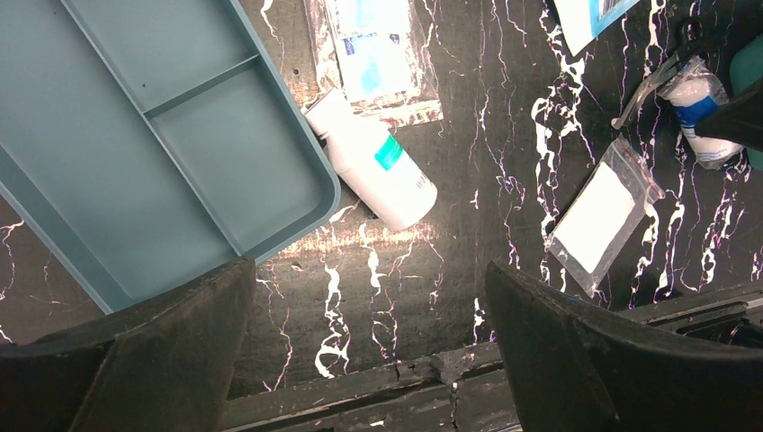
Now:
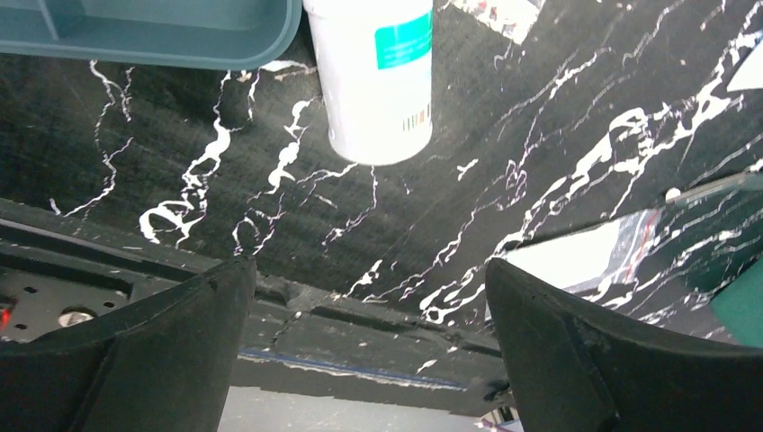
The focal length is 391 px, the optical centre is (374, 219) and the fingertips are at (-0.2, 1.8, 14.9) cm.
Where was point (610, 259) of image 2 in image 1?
[628, 189]
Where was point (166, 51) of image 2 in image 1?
[281, 242]
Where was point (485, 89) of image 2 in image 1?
[447, 151]
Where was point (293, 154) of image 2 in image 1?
[375, 258]
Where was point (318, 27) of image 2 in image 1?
[349, 174]
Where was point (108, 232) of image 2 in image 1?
[300, 393]
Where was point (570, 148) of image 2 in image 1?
[522, 145]
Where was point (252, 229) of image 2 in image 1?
[382, 327]
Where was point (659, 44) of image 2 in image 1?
[512, 67]
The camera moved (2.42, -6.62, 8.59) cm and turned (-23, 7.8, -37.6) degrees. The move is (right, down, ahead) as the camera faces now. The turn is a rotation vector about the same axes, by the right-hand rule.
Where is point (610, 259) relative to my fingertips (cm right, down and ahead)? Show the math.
In image 1: (628, 189)
Lens distortion: small
With the camera's turn undone = (628, 189) rotated by (23, -7.8, 37.6) degrees = (583, 185)
Shift in y = 185 − 259 = -74 px
Pixels from centre = 185 − 219 = -34 px
Depth = (focal length × move down − pixels from centre × move ahead) / shift = (391 × (-6.62) − (-34) × 8.59) / (-74) = (-2588.42 − (-292.06)) / (-74) = -2296.36 / (-74) = 31.0 cm
Right of the camera ≈ 18.9 cm
Down from the camera ≈ 3.2 cm
From the fingertips = (right, down, depth) − fingertips = (18.9, 3.2, 31.0) − (-0.2, 1.8, 14.9) = (19.1, 1.4, 16.1) cm
Between the fingers? no
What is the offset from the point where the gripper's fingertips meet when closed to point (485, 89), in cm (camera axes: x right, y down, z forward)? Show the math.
In image 1: (447, 151)
Lens distortion: small
With the camera's turn undone = (447, 151) rotated by (23, -7.8, 37.6) degrees = (485, 36)
Shift in y = 36 − 89 = -53 px
Pixels from centre = 36 − 219 = -183 px
Depth = (focal length × move down − pixels from centre × move ahead) / shift = (391 × (-6.62) − (-183) × 8.59) / (-53) = (-2588.42 − (-1571.97)) / (-53) = -1016.45 / (-53) = 19.2 cm
Right of the camera = (x − centre x) × depth / focal length = (485 − 374) × 19.2 / 391 = 5.5 cm
Down from the camera = (y − centre y) × depth / focal length = (89 − 219) × 19.2 / 391 = -6.4 cm
From the fingertips = (right, down, depth) − fingertips = (5.5, -6.4, 19.2) − (-0.2, 1.8, 14.9) = (5.7, -8.2, 4.3) cm
Between the fingers? no
